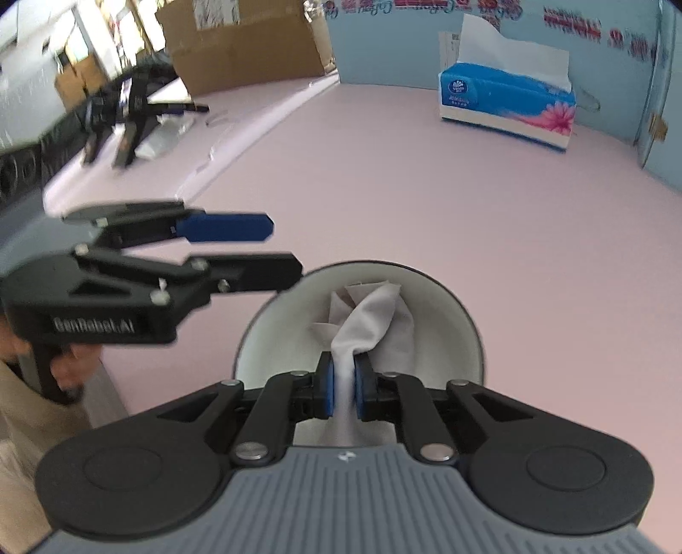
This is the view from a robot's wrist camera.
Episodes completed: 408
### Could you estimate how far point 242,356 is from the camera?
136mm

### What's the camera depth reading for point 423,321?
143mm

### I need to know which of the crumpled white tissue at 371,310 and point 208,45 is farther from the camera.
point 208,45

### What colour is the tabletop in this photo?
The tabletop is pale pink.

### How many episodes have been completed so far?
So far, 408 episodes have been completed.

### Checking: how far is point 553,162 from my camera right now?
253mm

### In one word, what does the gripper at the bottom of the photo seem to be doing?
Grasping

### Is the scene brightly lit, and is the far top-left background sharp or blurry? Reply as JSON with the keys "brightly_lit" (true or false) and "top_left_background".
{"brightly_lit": true, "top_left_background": "blurry"}

